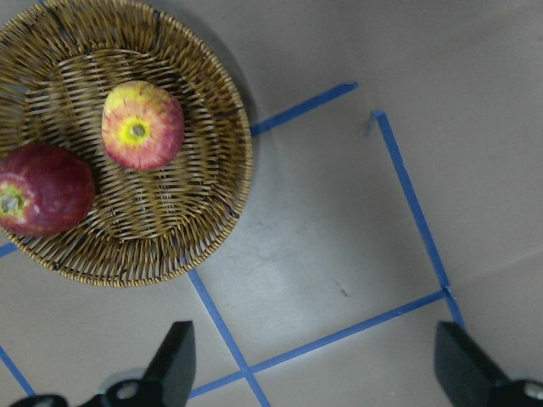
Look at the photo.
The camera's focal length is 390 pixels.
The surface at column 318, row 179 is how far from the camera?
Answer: 0.386 meters from the camera.
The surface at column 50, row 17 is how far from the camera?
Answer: 0.314 meters from the camera.
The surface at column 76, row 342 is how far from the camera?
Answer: 0.424 meters from the camera.
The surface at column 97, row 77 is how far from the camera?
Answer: 0.352 meters from the camera.
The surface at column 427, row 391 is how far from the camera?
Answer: 0.449 meters from the camera.
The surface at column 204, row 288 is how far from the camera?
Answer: 0.413 meters from the camera.
